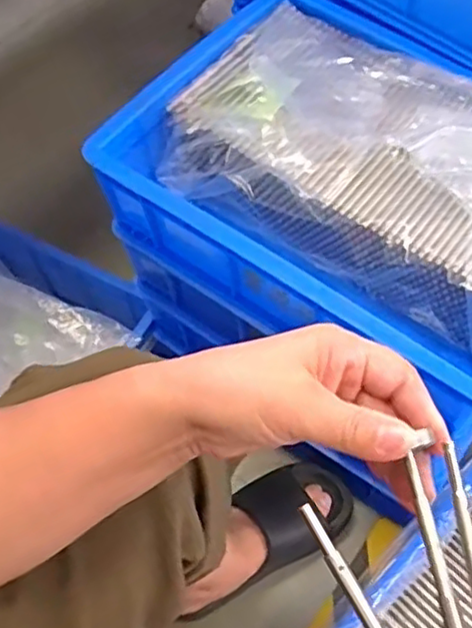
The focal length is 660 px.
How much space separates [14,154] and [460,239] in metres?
0.941

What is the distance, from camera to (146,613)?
0.429 meters

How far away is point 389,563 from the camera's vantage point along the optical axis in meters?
0.685

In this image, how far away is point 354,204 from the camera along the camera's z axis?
574 millimetres

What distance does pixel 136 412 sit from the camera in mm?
320

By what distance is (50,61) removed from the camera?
4.128 feet

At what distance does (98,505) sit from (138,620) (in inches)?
4.95

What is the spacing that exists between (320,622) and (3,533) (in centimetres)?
52.0

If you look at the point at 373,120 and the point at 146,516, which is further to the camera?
the point at 373,120

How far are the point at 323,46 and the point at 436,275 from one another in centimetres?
26.3

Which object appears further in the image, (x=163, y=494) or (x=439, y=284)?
(x=439, y=284)

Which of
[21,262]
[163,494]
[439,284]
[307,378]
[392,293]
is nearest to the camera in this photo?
[307,378]

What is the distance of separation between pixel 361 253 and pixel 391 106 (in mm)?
135

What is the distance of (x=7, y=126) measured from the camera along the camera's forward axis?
4.015ft

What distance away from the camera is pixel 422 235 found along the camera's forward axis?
550 millimetres

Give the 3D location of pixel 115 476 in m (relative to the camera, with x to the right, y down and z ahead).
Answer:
(-0.059, 0.082, 0.340)

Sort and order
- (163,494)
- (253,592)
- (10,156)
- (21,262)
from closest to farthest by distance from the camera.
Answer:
(163,494)
(253,592)
(21,262)
(10,156)

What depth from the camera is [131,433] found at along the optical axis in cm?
32.4

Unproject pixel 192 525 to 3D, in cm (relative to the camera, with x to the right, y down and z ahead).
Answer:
(-2.7, 13.9, 43.4)

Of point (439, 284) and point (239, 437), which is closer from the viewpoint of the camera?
point (239, 437)

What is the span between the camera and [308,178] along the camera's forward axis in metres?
0.585

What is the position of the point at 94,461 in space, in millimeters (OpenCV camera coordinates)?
(-68, 73, 332)

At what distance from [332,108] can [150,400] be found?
0.377 meters
